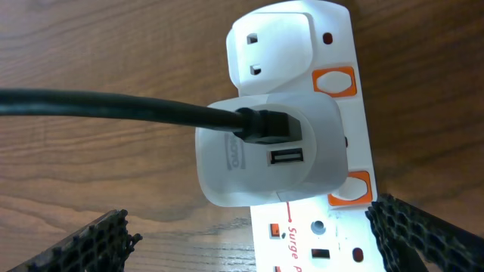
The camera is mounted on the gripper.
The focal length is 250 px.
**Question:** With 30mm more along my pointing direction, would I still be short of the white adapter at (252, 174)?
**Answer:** No.

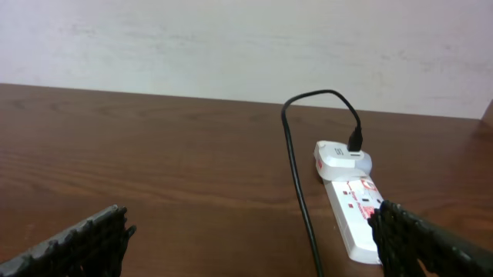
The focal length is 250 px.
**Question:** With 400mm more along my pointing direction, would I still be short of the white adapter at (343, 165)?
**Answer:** No.

